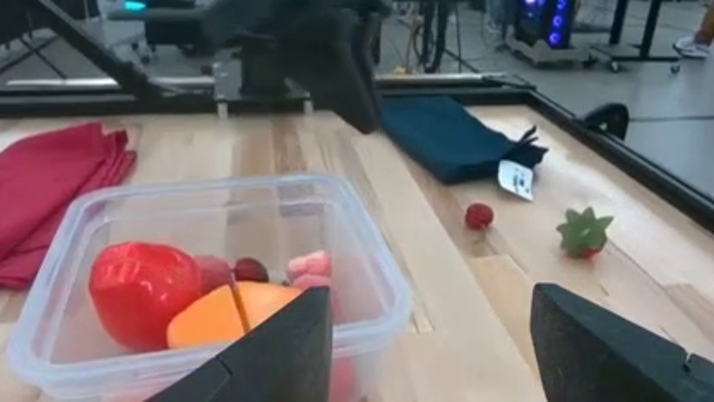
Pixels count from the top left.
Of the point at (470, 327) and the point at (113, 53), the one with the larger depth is the point at (113, 53).
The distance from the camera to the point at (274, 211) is thirty-eight centimetres.
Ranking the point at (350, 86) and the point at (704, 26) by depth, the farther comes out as the point at (704, 26).
